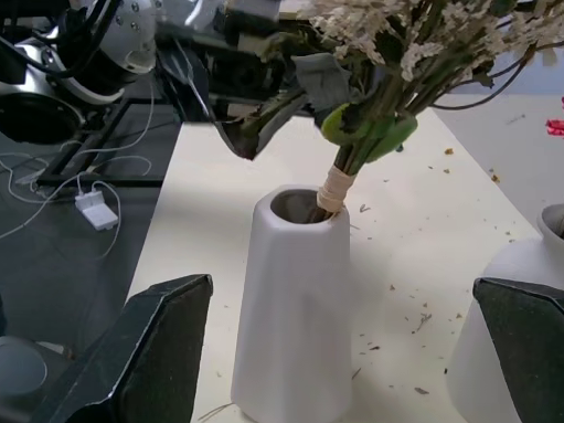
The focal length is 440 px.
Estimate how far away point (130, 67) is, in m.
0.333
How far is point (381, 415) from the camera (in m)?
0.269
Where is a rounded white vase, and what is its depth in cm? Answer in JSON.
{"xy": [290, 383], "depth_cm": 22.8}
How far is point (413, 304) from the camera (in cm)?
35.0
